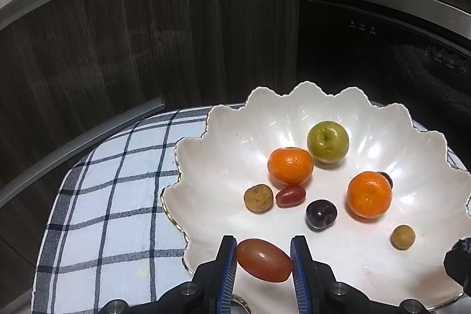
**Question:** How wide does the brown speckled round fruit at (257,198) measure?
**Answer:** Approx. 2.8 centimetres.

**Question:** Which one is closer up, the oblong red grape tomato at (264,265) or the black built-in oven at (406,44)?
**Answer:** The oblong red grape tomato.

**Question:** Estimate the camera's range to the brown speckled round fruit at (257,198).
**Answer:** Approx. 22.7 centimetres.

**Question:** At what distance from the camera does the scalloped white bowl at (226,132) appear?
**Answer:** Approx. 26.0 centimetres.

